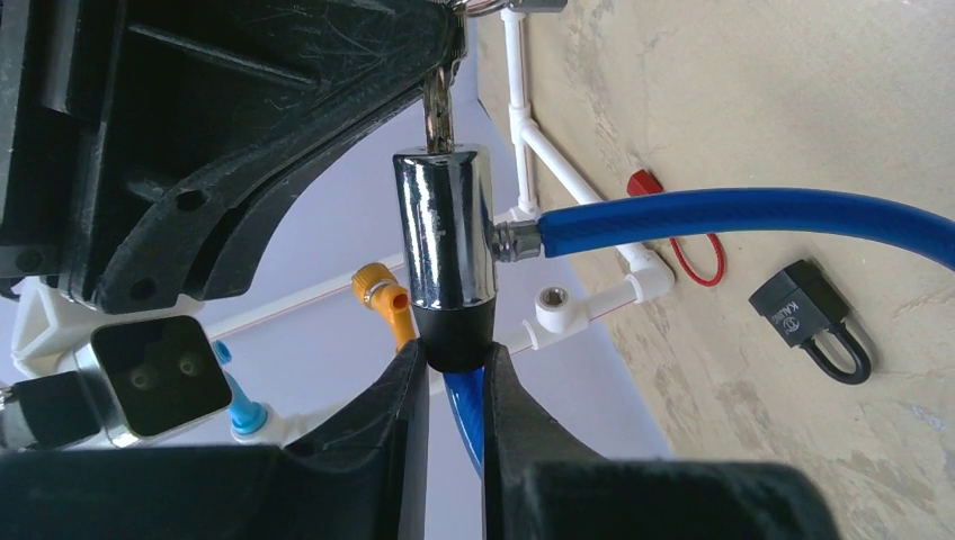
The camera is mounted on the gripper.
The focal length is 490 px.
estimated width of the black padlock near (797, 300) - 1.7 inches
